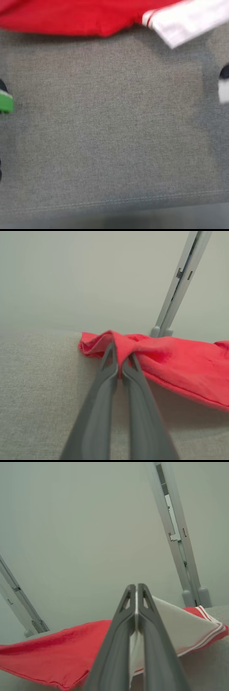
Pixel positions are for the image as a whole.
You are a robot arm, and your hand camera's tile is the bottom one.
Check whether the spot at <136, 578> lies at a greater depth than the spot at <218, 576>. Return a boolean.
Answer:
true
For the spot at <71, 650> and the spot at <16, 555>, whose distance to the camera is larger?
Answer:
The spot at <16, 555> sits farther back.
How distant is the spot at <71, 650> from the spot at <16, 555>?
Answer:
That's roughly 86.9 centimeters.
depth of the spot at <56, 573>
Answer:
Looks like 90.4 centimeters.
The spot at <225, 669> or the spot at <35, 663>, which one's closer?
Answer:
It looks like the spot at <225, 669> is nearer.
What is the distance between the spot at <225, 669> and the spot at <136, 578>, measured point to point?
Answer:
Estimated: 55.0 centimeters.
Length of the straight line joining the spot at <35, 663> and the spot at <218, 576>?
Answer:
About 64.4 centimeters apart.
